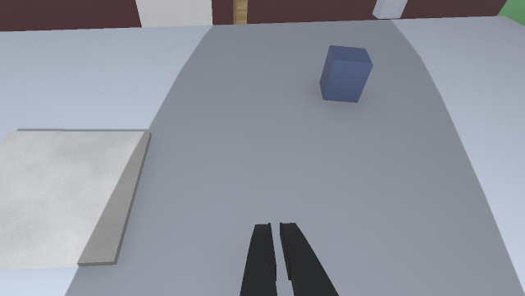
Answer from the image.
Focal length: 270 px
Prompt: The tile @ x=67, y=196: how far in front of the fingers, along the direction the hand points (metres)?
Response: approximately 0.024 metres

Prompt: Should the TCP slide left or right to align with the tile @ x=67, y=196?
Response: left

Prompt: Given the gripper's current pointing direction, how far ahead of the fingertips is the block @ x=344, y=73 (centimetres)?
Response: approximately 11.1 centimetres

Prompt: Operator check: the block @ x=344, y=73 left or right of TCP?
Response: right

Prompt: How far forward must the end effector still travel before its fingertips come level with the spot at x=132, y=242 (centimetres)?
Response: approximately 0.7 centimetres

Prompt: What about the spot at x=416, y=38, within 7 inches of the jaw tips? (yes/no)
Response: no

